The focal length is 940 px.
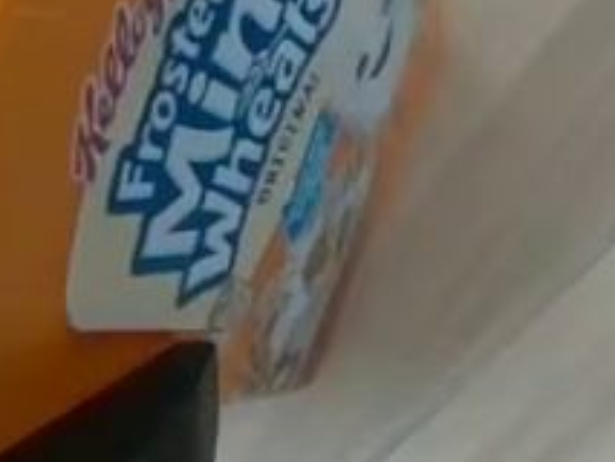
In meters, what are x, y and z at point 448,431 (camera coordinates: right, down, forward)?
(0.048, 0.067, 0.314)

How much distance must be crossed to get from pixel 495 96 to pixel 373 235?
0.034 m

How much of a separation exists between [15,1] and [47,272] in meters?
0.025

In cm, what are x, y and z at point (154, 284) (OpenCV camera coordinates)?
(-1.6, 0.6, 10.0)

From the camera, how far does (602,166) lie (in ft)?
0.550

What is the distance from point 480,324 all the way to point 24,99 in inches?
4.55

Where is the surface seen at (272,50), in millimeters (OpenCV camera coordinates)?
(-4, -20, 105)

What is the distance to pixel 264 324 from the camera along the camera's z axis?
0.443 feet

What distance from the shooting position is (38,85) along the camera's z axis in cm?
7.2

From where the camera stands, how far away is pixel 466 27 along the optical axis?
0.568ft

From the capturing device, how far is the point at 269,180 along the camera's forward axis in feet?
0.384

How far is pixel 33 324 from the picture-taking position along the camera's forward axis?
3.28 inches

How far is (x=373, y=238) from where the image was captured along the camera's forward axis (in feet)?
0.570

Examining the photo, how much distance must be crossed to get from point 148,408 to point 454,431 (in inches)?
9.48

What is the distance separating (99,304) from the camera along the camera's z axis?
0.092m

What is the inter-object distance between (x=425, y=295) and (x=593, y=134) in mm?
42

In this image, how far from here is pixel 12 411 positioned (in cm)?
8.6

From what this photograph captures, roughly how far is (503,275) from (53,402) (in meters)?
0.099
